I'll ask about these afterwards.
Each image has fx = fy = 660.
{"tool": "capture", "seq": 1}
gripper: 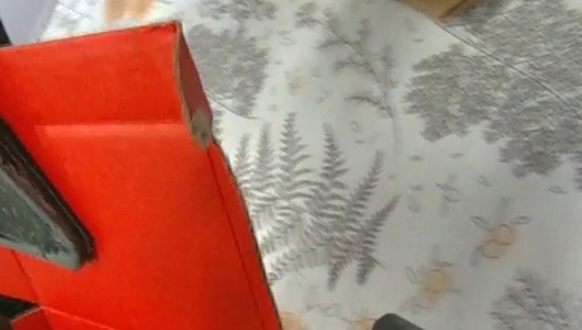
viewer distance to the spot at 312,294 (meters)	0.358
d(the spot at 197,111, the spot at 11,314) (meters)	0.432
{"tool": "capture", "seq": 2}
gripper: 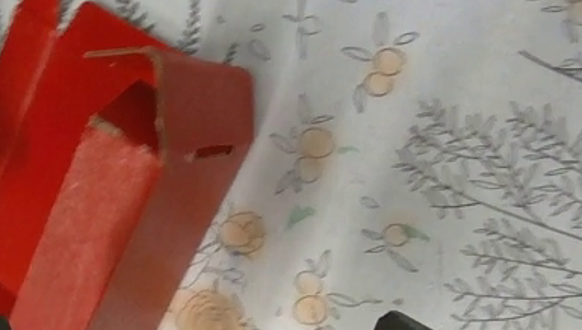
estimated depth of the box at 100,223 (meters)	0.175
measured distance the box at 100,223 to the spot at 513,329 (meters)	0.137
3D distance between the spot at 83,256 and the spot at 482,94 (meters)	0.136
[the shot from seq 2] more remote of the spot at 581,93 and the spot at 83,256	spot at 581,93
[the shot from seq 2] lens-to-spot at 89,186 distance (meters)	0.175
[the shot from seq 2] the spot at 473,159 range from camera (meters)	0.224
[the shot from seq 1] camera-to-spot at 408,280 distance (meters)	0.324
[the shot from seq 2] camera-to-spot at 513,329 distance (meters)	0.219
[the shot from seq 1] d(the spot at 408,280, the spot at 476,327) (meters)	0.041
